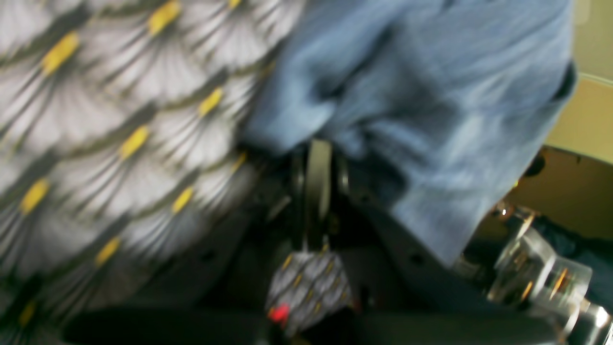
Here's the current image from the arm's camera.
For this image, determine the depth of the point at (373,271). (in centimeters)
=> 7.5 centimeters
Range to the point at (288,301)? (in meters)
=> 0.186 meters
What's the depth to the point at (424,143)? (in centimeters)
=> 12.7 centimeters
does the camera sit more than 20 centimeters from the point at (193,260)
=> No
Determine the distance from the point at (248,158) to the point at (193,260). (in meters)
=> 0.055 meters
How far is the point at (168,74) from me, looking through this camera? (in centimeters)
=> 7.9 centimeters
